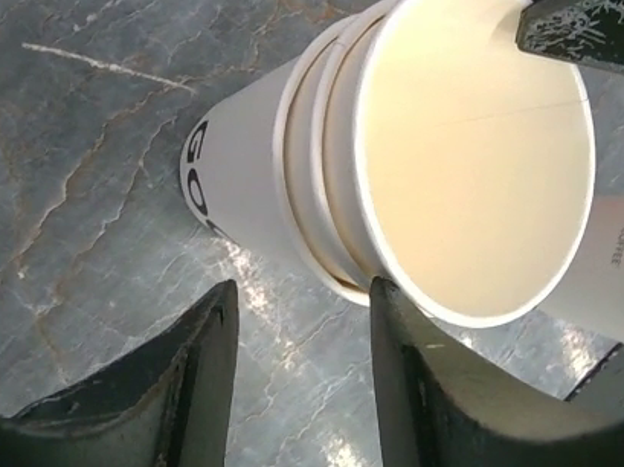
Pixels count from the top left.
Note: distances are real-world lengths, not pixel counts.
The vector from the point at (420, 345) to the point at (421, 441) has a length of 23 mm.
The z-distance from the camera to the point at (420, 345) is 100 mm.
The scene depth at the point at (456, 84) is 182 mm.
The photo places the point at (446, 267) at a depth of 177 mm.
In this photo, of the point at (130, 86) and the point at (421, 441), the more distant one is the point at (130, 86).
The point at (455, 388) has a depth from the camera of 82 mm.
